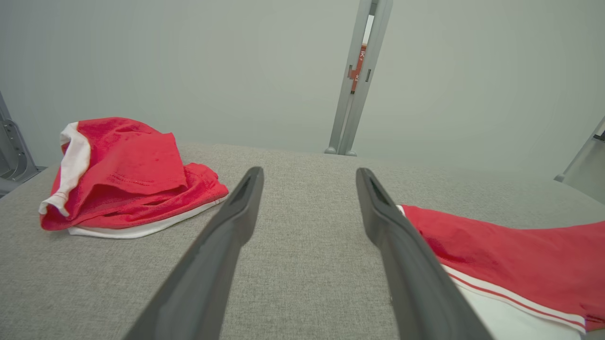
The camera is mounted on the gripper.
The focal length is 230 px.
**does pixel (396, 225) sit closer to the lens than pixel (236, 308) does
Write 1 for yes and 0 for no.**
1

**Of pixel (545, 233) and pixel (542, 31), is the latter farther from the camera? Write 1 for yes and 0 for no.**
1

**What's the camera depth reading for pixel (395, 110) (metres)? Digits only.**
0.719

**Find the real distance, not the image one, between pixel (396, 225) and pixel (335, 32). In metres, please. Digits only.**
0.650

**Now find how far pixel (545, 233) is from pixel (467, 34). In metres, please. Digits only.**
0.576

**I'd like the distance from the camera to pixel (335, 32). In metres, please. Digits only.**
0.608

